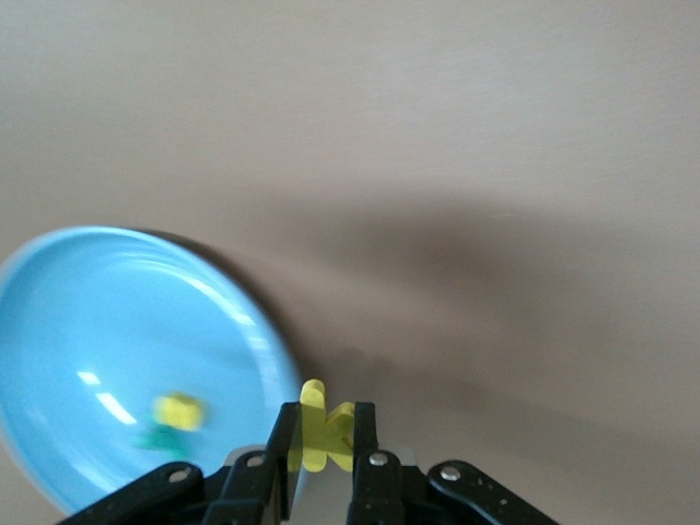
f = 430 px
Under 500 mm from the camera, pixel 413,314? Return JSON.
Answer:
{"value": true}
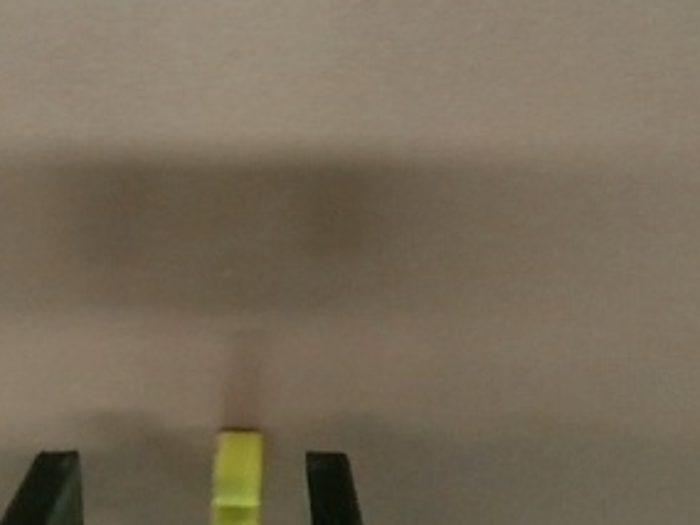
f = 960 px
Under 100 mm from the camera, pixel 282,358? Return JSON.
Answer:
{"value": false}
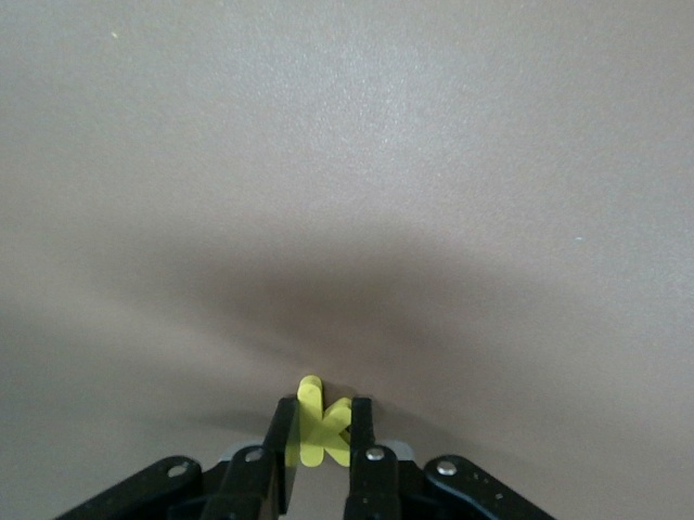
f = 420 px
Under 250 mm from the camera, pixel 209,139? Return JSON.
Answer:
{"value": true}
